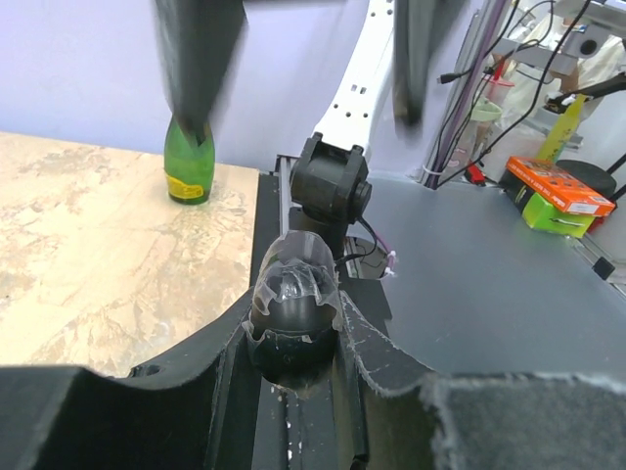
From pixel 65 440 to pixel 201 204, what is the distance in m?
0.55

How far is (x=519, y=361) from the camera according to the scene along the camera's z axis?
41.7 cm

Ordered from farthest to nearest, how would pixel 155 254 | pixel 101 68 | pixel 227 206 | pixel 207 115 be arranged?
pixel 101 68
pixel 227 206
pixel 155 254
pixel 207 115

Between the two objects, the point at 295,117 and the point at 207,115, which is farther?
the point at 295,117

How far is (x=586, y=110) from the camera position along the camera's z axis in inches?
30.86

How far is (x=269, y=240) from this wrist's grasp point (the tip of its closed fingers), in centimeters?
38.3

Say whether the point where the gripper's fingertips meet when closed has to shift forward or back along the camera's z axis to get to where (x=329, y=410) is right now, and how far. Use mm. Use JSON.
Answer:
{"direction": "forward", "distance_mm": 181}

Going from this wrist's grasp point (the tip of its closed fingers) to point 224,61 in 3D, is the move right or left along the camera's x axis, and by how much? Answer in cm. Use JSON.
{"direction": "left", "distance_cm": 1.9}

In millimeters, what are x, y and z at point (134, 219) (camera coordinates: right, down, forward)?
(-240, -24, 493)

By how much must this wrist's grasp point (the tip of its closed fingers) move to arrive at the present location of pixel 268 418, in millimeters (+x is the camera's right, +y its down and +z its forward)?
(-34, 126, 169)

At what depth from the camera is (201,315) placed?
389 mm

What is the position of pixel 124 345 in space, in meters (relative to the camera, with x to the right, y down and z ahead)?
(-0.176, 0.097, 0.343)

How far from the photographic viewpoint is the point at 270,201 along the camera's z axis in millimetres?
619

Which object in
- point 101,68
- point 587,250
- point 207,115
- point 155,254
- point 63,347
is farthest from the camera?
point 587,250

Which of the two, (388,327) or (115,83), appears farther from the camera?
(115,83)

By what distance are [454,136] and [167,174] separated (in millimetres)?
505

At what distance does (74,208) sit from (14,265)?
11.9 cm

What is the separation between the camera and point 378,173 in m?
0.75

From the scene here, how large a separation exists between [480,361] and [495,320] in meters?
0.08

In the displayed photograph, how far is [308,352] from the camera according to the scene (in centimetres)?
10.0

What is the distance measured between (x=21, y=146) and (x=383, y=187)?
1.965 feet

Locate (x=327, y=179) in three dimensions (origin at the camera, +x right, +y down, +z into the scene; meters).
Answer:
(0.008, -0.061, 0.403)

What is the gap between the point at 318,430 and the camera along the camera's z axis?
12.32 inches

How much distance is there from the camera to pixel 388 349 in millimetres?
89

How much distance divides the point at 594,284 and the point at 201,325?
22.87 inches

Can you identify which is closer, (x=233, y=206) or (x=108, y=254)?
(x=108, y=254)

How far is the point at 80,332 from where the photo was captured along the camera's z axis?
0.34 metres
